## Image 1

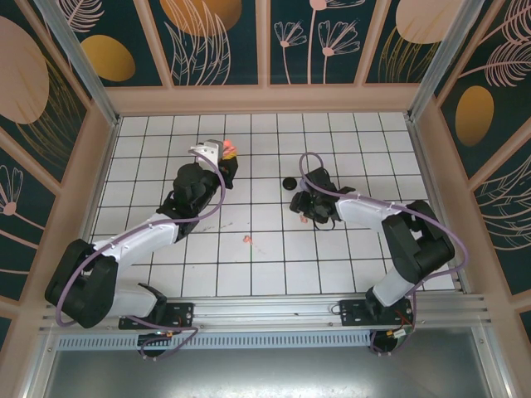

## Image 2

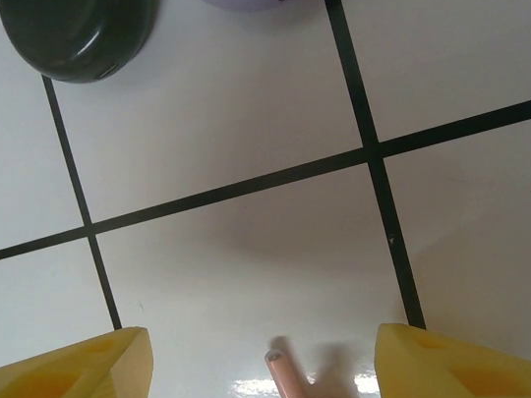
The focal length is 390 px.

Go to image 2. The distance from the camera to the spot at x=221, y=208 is 116 millimeters.
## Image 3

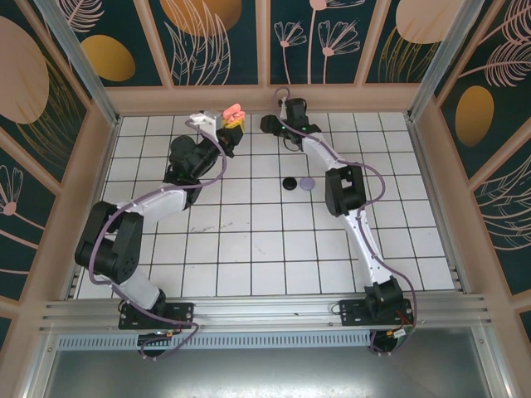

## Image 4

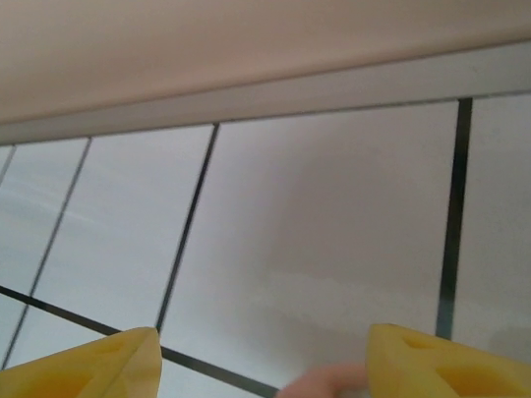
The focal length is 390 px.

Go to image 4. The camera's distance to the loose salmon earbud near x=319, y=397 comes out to 102 millimeters.
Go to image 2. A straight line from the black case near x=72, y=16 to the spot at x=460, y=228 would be 117 millimeters long.
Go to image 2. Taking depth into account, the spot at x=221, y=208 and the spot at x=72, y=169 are 60 millimeters apart.
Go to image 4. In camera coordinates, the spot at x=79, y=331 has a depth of 174 millimeters.
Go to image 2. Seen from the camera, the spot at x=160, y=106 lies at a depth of 119 millimeters.
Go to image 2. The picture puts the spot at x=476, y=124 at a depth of 91 millimeters.
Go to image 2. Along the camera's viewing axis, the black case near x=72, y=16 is 107 millimeters out.
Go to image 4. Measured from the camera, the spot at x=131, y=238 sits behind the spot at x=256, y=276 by 42 millimeters.
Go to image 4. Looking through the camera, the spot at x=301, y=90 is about 159 millimeters away.
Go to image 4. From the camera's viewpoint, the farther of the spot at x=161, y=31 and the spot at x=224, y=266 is the spot at x=161, y=31.
